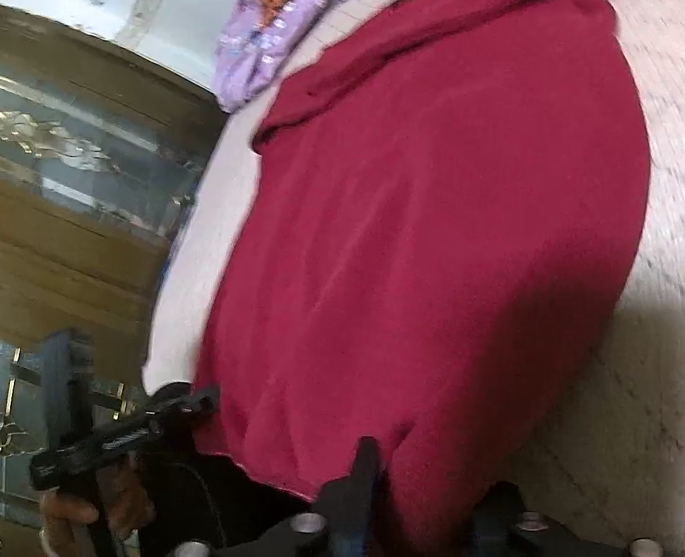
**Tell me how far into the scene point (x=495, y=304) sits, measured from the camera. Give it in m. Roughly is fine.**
0.12 metres

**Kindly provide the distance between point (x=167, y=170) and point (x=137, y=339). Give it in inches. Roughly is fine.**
21 inches

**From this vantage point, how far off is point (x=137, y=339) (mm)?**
1090 millimetres

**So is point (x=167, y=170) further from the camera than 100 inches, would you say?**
no

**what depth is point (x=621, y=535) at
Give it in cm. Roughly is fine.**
7 centimetres

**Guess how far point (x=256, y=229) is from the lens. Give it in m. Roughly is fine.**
0.34 metres

